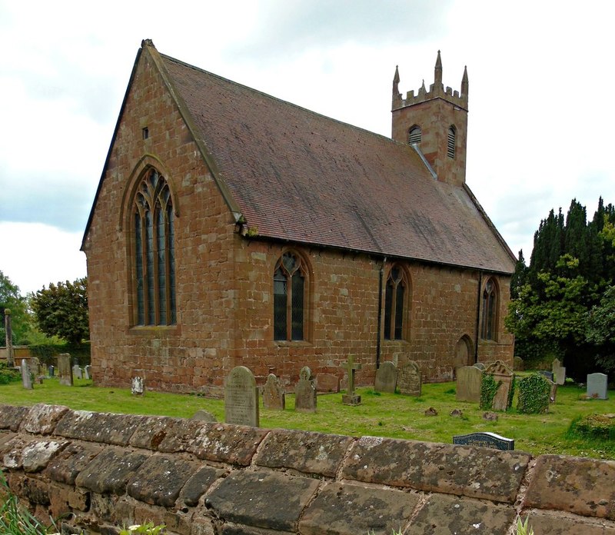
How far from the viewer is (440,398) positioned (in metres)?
15.5

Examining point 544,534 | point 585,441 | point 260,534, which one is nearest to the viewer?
point 544,534

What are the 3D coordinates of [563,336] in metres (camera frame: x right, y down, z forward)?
(9.45, 2.54, 19.81)

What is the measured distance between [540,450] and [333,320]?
9.20m

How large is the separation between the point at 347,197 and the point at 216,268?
256 inches

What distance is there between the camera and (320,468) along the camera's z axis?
248 cm

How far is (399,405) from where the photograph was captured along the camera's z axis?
14.1 metres

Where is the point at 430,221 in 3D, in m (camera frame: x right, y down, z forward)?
(5.13, -1.91, 22.44)

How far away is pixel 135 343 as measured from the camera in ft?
57.8

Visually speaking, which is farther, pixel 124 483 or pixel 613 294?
pixel 613 294

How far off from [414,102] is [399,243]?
444 inches

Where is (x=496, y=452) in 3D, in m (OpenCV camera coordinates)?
(0.80, 0.78, 2.26)

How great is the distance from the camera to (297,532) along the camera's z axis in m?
2.26

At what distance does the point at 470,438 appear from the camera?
621 centimetres

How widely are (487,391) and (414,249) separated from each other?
755 centimetres

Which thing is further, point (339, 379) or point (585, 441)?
point (339, 379)

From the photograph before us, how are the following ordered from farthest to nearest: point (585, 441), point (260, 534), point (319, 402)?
point (319, 402)
point (585, 441)
point (260, 534)

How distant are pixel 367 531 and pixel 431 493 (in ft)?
1.01

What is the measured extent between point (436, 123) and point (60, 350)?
23756mm

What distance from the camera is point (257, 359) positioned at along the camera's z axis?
15148 mm

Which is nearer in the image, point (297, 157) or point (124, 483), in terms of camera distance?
point (124, 483)

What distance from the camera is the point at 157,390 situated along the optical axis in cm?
1673

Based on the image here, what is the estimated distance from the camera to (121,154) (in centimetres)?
1827
